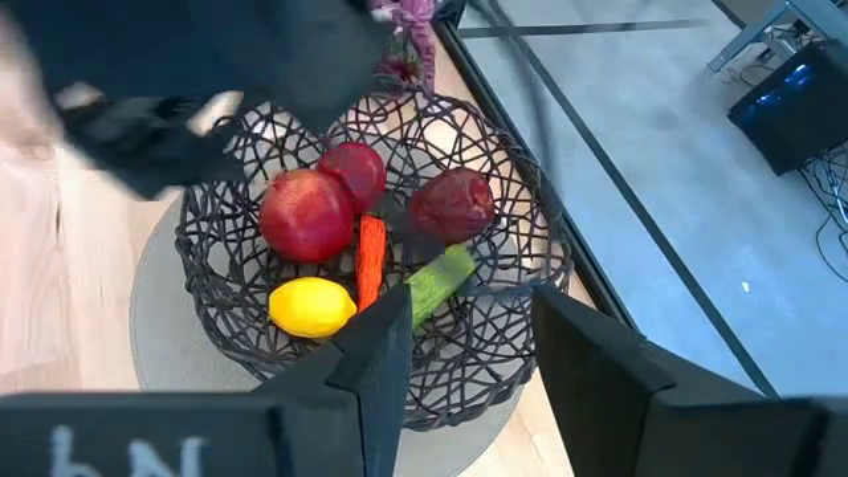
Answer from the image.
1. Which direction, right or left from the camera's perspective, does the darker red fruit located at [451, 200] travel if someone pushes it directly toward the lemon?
Left.
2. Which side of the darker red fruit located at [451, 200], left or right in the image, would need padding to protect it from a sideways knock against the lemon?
Left.
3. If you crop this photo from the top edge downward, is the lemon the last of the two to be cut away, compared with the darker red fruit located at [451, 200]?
Yes.
